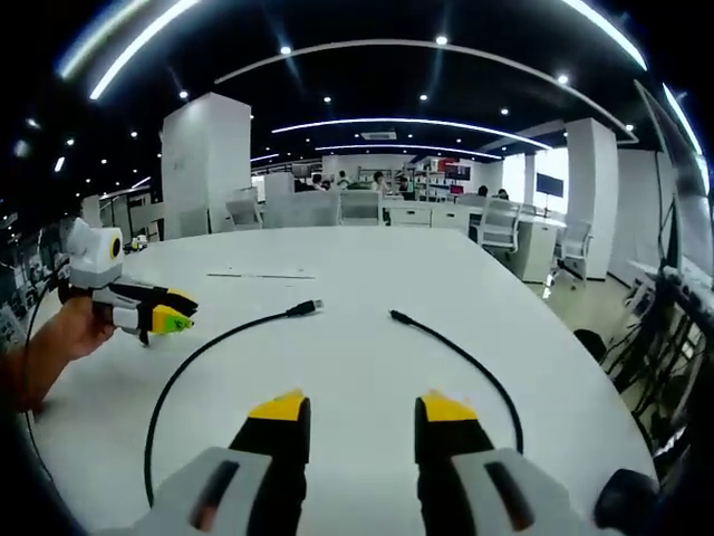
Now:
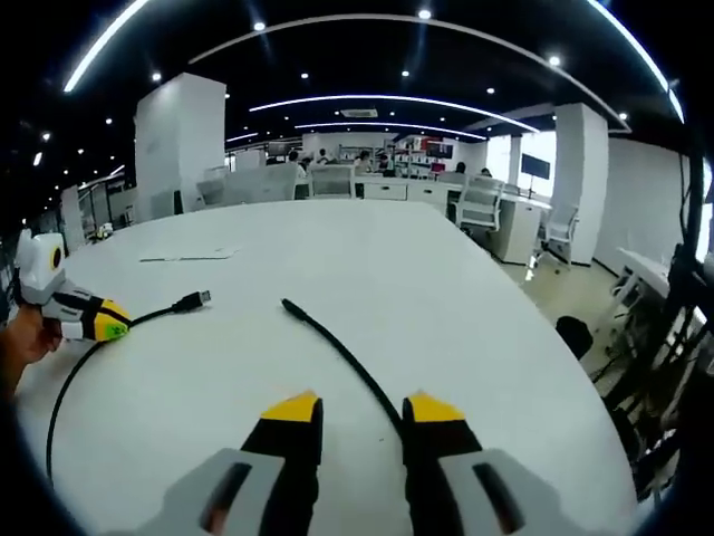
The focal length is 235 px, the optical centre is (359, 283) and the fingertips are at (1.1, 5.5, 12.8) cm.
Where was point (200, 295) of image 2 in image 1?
[314, 302]
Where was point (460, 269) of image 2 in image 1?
[485, 288]
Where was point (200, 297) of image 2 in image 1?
[314, 304]
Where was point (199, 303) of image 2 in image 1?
[312, 309]
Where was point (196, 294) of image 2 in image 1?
[310, 302]
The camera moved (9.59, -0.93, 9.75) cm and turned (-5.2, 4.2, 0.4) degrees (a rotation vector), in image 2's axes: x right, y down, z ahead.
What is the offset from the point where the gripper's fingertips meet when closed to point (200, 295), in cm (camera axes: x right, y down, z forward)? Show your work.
Same point in image 1: (314, 302)
Lens distortion: too large to triangulate
Depth by eye: about 22.0 cm
Right of the camera: about -17.9 cm
Down from the camera: about 1.3 cm
Offset = (right, down, depth) - fingertips = (-17.9, 1.3, 22.0) - (1.1, 5.5, 12.8) = (-19.0, -4.2, 9.2) cm
Between the fingers? no
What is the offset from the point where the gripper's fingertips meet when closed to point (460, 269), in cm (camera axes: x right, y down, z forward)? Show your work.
Same point in image 1: (485, 288)
Lens distortion: too large to triangulate
Depth by eye: about 32.0 cm
Right of the camera: about 14.6 cm
Down from the camera: about -2.0 cm
Offset = (right, down, depth) - fingertips = (14.6, -2.0, 32.0) - (1.1, 5.5, 12.8) = (13.5, -7.5, 19.2) cm
Between the fingers? no
